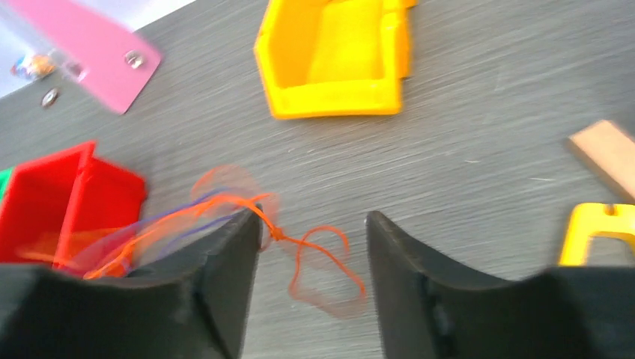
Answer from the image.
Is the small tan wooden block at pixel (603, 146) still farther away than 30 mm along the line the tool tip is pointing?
Yes
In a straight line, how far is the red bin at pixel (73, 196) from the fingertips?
10.7 in
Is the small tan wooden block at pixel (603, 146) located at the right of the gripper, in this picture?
Yes
